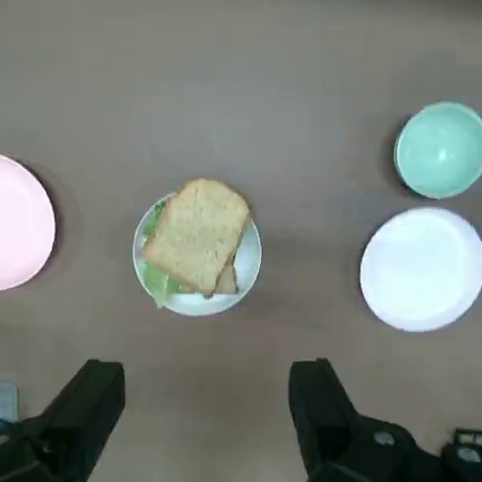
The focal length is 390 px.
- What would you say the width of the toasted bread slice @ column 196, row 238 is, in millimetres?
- 107 millimetres.
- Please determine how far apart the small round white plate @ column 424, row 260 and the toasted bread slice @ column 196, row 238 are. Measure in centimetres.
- 33.8 centimetres.
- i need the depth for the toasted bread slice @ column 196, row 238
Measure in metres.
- 0.504 metres.
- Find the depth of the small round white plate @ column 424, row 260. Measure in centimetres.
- 57.2 centimetres.
